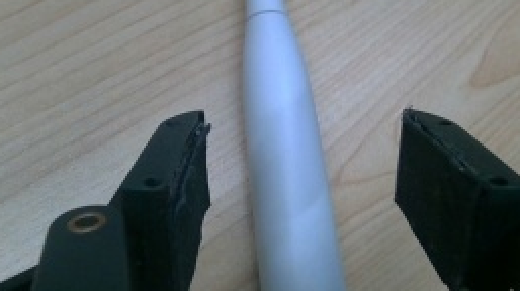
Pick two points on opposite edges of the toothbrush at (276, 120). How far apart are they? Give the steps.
Physical size ≈ 2.4 cm
Opposite edges: (246, 124), (316, 116)
Apparent size = √((316 − 246)² + (124 − 116)²) = 70 px
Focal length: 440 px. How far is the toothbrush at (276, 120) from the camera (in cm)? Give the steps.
Depth = focal length × physical size / apparent size = 440 × 2.4 / 70 = 15.1 cm
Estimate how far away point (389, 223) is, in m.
0.151
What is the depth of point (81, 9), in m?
0.168
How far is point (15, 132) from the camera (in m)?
0.149
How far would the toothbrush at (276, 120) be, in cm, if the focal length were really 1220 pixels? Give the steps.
Depth = focal length × physical size / apparent size = 1220 × 2.4 / 70 = 41.8 cm
